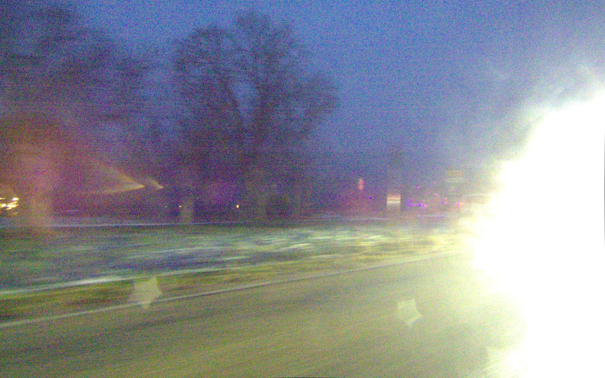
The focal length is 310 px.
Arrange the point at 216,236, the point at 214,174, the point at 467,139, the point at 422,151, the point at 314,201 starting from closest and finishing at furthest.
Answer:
the point at 216,236
the point at 467,139
the point at 422,151
the point at 214,174
the point at 314,201

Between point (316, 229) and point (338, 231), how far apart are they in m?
0.84

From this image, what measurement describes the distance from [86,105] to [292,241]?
973cm

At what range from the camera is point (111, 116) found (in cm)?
1125

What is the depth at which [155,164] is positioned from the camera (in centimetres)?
2602

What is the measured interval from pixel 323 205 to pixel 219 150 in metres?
24.2

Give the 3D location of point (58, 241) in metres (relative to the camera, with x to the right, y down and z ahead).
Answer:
(-6.67, 1.31, 8.41)

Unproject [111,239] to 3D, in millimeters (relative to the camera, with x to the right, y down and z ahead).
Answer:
(-5644, 1346, 9065)

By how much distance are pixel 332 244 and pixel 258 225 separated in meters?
6.51

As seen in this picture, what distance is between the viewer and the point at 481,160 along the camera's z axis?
46.3 feet

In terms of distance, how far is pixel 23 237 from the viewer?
9452 millimetres

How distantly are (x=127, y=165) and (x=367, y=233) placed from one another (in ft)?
69.8

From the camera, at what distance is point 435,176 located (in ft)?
50.2

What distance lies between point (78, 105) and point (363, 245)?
12269mm

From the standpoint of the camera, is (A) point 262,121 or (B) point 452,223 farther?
(A) point 262,121

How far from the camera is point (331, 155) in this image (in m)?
20.8

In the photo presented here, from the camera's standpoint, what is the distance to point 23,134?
9.90 metres

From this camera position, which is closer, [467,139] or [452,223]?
[452,223]

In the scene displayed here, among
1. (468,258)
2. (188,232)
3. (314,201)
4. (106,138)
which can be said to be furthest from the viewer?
(314,201)

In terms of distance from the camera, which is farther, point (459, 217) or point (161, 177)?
point (161, 177)

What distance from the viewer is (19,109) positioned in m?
9.46

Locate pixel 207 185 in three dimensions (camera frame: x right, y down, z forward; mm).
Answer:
(-8132, -452, 26011)

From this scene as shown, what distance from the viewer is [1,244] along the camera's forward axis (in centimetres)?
831
